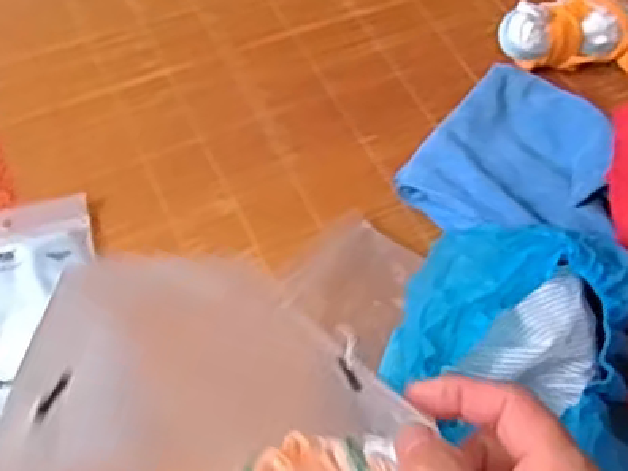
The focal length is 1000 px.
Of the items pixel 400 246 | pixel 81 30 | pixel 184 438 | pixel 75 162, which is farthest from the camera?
pixel 81 30

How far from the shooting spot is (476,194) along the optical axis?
2.409 ft

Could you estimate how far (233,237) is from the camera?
0.762m

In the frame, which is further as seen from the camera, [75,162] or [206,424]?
[75,162]

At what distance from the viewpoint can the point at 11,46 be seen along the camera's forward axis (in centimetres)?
89.2

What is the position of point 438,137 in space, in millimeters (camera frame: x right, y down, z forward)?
(97, -77, 776)

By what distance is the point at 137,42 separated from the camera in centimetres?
90.2

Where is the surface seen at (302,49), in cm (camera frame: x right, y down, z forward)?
(-1.0, -16.6, 89.5)

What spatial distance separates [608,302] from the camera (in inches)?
23.51

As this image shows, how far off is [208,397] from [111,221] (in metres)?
0.249

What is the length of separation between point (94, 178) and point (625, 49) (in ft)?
1.507

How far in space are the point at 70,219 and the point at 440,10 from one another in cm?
39.1

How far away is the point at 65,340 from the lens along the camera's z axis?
54.2cm

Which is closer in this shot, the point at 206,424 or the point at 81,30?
the point at 206,424

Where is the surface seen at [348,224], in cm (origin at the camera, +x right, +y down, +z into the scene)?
(2.6, -0.8, 74.2)

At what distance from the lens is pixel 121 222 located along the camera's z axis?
2.529ft

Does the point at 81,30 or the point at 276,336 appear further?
the point at 81,30

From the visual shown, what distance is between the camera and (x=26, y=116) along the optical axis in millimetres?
843

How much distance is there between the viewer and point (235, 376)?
1.876ft

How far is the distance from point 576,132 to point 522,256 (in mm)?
206

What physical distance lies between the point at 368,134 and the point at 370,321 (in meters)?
0.186

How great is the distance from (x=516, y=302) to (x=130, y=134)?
1.220 ft

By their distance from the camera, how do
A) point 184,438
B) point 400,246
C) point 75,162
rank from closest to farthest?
point 184,438 < point 400,246 < point 75,162
